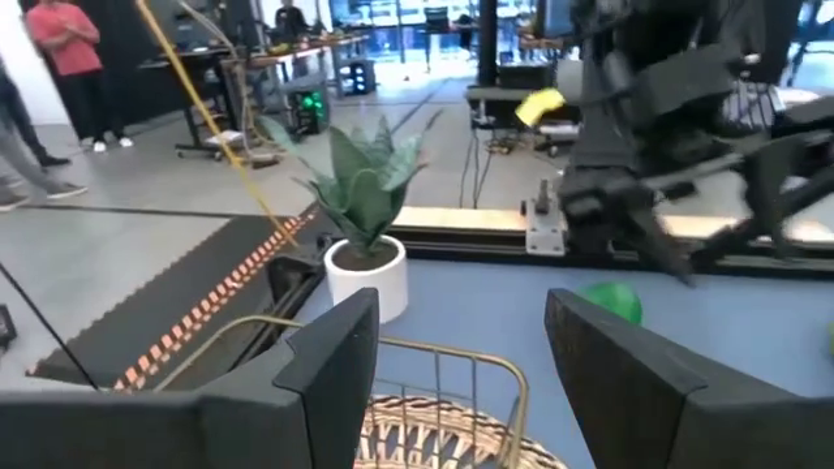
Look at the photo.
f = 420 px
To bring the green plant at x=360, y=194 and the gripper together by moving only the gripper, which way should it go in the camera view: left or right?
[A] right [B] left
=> [B] left
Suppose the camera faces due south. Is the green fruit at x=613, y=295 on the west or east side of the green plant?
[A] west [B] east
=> [A] west
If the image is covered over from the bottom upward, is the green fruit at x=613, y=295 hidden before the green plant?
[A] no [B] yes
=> [B] yes
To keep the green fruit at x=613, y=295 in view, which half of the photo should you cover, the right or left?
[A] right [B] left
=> [B] left
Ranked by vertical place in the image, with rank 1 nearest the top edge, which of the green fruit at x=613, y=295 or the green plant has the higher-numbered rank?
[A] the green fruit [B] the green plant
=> [A] the green fruit
